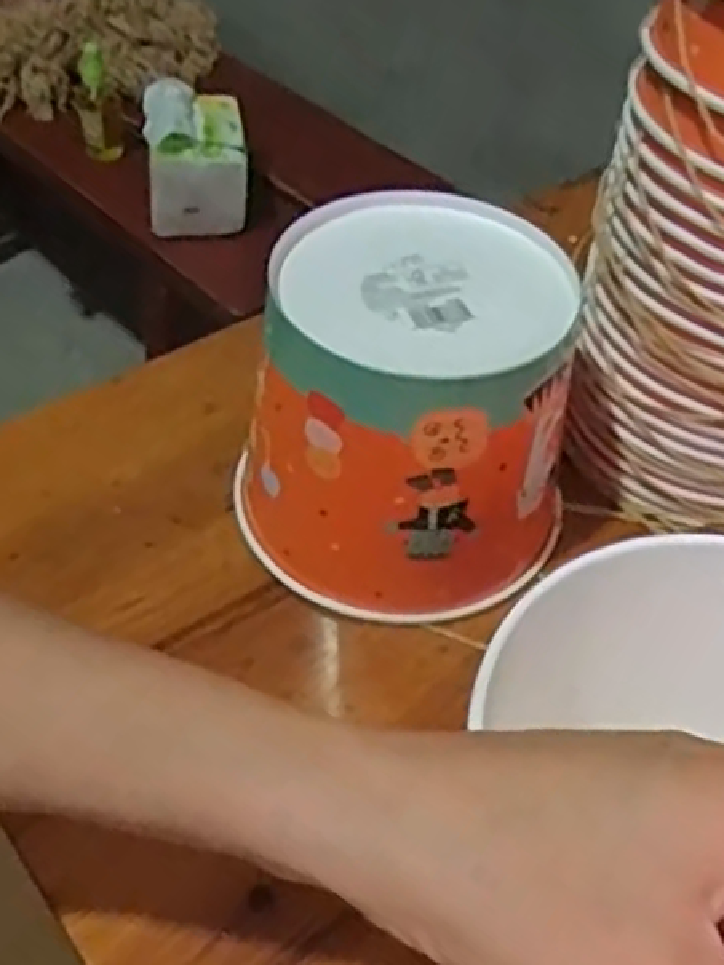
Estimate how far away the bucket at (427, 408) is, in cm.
46.6
